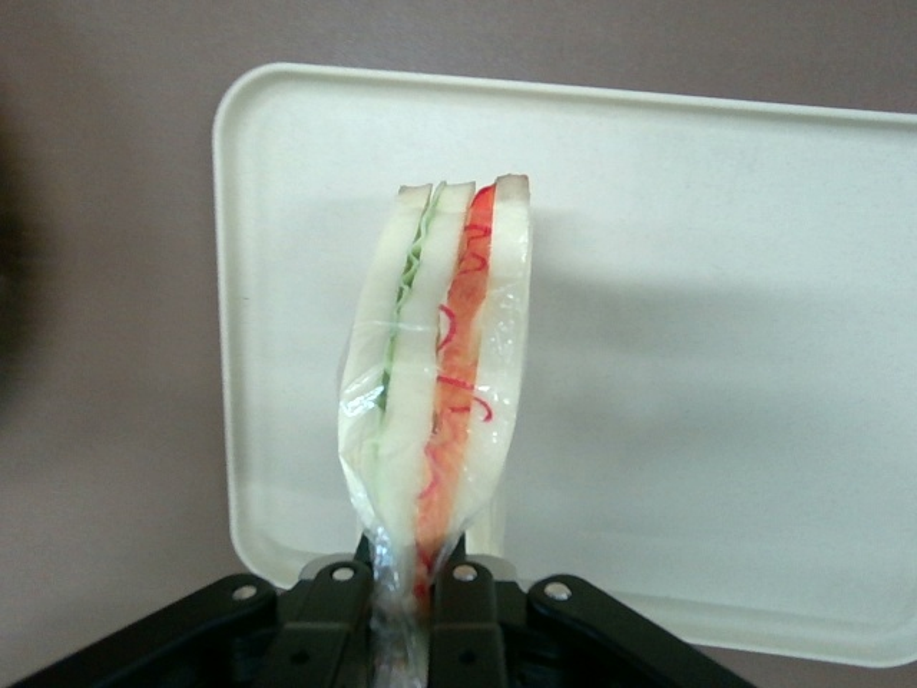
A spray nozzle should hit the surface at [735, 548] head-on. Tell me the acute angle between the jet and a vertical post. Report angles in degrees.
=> Roughly 0°.
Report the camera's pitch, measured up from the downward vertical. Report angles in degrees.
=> Roughly 17°.
